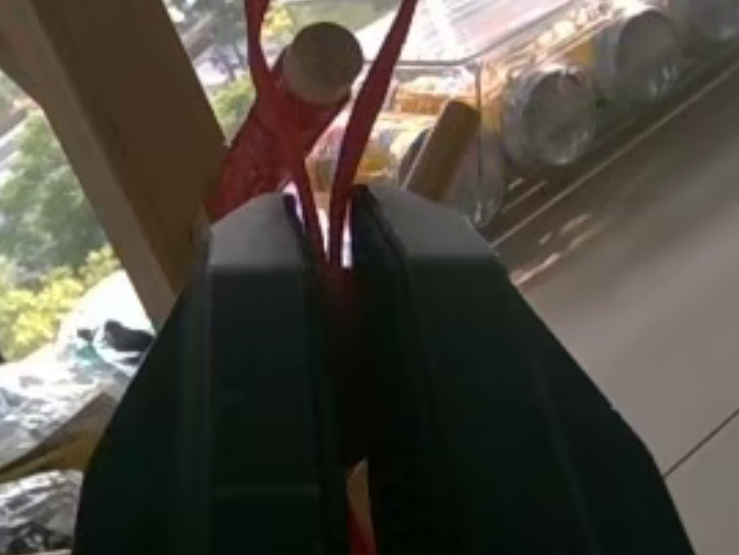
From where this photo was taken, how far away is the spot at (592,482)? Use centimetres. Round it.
Looks like 7 cm.
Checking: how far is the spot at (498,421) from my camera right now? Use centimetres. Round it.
Its depth is about 7 cm.
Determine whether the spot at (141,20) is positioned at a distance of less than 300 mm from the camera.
yep
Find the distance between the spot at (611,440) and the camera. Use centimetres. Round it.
I'd say 7 cm.
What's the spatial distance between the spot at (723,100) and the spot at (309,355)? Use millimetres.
Close to 532 mm.
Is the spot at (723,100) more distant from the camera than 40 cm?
yep
